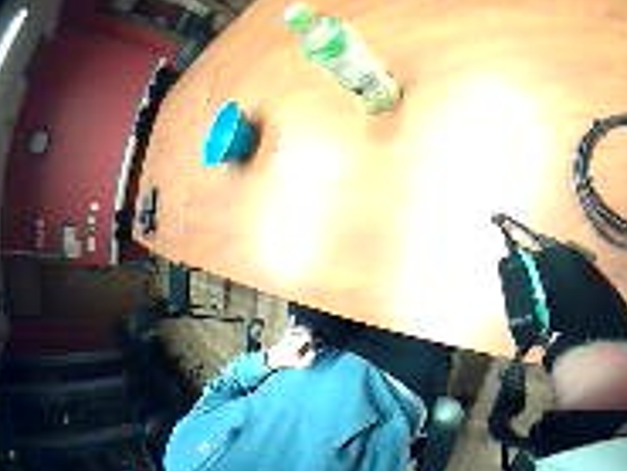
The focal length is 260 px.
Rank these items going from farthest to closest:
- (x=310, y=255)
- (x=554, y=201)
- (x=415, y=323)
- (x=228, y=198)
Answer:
1. (x=228, y=198)
2. (x=310, y=255)
3. (x=415, y=323)
4. (x=554, y=201)

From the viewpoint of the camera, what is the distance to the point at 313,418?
17.62 inches

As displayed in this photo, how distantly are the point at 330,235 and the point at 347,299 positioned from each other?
0.111m

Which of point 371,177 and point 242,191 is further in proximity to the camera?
point 242,191

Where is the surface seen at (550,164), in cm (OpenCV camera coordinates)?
(28.1, -7.3, 23.0)

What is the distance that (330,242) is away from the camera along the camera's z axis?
44.9cm

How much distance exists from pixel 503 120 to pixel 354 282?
319mm

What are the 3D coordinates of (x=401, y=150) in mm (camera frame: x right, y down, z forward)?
(133, -126, 368)

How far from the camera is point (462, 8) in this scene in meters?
0.284

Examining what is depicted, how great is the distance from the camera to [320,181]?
0.475 m

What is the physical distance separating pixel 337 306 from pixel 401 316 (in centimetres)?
11.2

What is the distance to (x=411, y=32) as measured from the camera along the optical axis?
350 mm

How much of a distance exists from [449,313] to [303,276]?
0.260 m

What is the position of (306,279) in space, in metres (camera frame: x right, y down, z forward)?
(-0.012, 0.080, 0.479)

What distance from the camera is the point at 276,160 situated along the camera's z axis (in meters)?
0.568

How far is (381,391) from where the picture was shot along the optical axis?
0.503 m

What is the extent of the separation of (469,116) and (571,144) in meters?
0.141

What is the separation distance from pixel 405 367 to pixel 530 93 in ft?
1.910

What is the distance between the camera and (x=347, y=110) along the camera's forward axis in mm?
442

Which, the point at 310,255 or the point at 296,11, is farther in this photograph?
the point at 310,255

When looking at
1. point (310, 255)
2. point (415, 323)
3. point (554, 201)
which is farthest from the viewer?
point (310, 255)

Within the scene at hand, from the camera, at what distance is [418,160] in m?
0.349

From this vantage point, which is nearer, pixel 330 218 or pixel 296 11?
pixel 296 11
